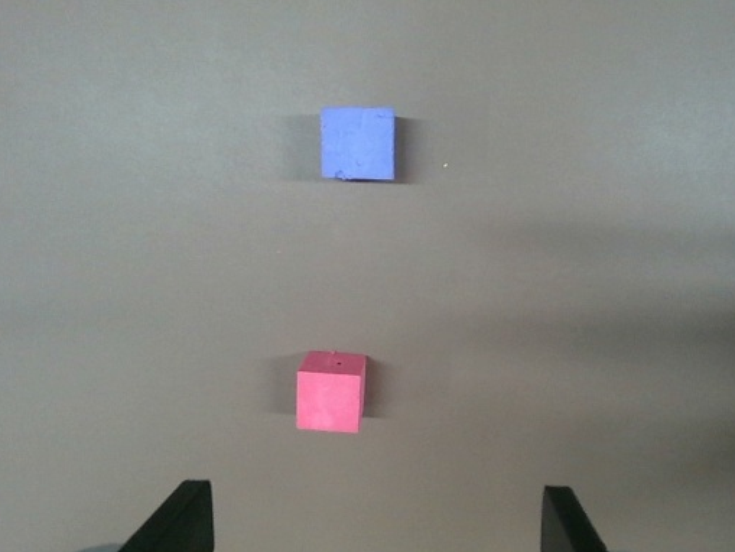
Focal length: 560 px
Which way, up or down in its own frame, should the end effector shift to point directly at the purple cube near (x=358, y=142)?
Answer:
To aim directly at the purple cube near (x=358, y=142), the end effector must shift, in its own frame, up.
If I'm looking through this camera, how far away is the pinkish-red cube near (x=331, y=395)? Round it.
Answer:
It's about 53 centimeters away.
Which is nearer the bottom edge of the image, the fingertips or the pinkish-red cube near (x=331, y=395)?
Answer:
The fingertips are nearer the bottom of the image than the pinkish-red cube near (x=331, y=395).
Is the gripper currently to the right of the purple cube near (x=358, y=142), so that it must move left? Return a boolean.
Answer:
true
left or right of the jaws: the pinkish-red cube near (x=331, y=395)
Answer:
Left, I think.
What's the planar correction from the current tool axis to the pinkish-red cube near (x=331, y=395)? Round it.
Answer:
It's 7 centimeters to the left and 5 centimeters down in the gripper's frame.
